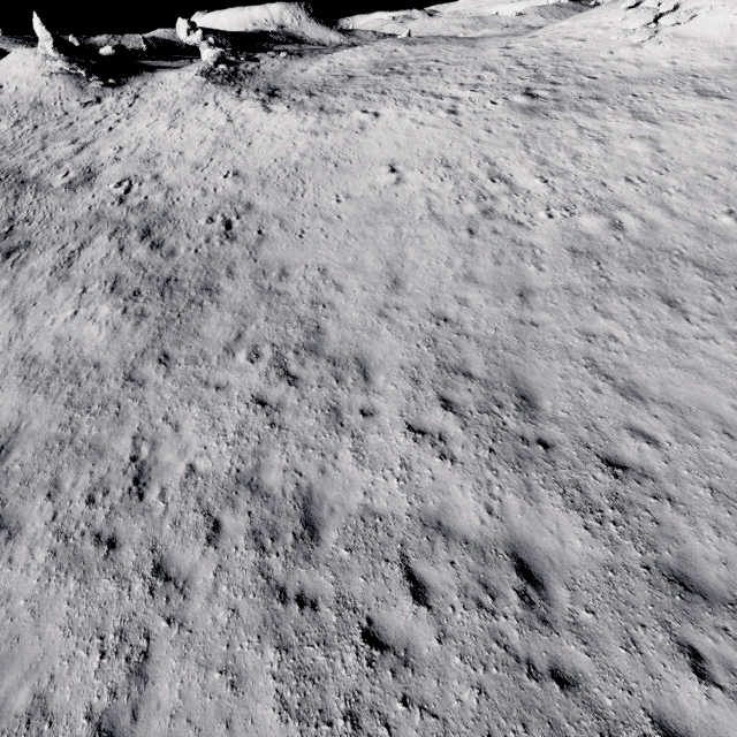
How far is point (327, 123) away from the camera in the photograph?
22812mm

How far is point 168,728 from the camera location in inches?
213

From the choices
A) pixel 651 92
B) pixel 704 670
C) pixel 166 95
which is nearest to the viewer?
pixel 704 670

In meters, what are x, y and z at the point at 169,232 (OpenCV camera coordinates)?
(-8.48, -5.82, 15.73)

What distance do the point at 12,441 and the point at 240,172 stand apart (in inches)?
619

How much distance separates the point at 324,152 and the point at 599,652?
22.3m

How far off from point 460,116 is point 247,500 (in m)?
23.2

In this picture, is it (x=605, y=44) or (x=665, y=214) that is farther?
(x=605, y=44)

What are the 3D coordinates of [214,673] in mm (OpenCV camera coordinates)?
(-2423, 4801, 5809)

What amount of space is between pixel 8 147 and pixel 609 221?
121ft

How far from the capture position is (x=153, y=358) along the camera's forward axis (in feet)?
35.9

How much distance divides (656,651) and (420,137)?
878 inches

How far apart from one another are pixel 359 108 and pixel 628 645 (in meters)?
28.2

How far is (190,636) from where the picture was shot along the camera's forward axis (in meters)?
6.18

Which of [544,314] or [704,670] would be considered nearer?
[704,670]

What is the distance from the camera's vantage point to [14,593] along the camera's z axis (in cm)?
688

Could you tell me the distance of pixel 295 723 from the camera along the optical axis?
5.32 meters

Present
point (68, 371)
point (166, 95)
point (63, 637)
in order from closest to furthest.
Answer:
1. point (63, 637)
2. point (68, 371)
3. point (166, 95)

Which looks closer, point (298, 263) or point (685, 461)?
point (685, 461)

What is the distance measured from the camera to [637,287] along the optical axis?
37.3ft

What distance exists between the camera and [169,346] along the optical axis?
36.9ft

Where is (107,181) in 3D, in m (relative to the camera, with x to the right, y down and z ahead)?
(-14.00, -10.05, 19.78)

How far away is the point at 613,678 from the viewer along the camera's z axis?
17.6 feet
